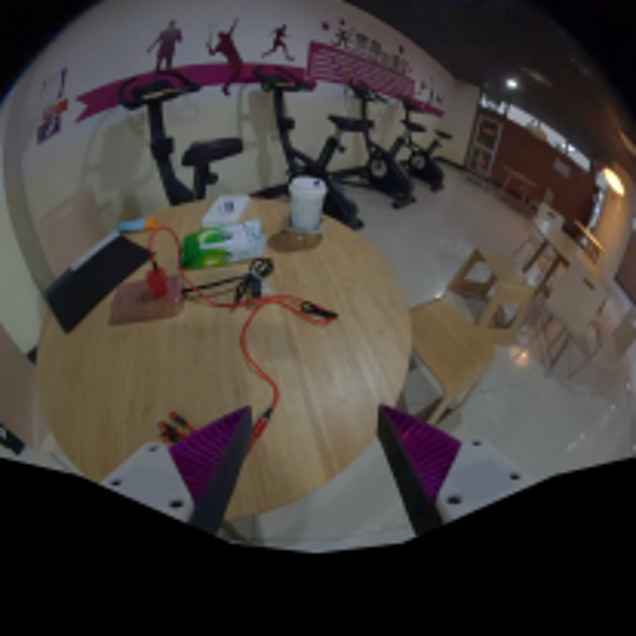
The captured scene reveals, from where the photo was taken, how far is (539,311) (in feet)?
6.512

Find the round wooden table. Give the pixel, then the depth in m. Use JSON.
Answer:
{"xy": [142, 382], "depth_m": 0.357}

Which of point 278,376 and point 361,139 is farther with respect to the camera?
point 361,139

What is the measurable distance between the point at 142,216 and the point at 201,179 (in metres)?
1.052

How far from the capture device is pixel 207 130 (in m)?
1.651

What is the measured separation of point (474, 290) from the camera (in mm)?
1848

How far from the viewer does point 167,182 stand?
52.15 inches

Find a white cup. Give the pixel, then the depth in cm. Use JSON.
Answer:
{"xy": [308, 204], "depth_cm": 58.6}

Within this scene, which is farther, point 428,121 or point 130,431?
point 428,121

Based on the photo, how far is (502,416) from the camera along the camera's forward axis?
4.067 feet

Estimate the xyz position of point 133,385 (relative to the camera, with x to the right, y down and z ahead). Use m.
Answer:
(-0.299, 0.113, 0.349)

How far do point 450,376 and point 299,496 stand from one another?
2.422 feet

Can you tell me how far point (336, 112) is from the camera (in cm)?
245.8

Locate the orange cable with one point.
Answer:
(244, 342)

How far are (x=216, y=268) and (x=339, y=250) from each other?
301 millimetres

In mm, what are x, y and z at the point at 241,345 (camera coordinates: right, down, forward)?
(-128, 47, 435)

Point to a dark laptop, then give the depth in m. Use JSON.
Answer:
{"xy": [96, 284], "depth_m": 0.477}

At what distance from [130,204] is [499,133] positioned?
772.1 centimetres

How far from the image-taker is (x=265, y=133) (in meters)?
2.074

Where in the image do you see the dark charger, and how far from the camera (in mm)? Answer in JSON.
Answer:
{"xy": [256, 284], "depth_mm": 482}

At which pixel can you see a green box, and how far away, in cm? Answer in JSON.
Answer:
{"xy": [219, 250], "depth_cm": 55.1}

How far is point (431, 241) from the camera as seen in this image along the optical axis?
2485 mm
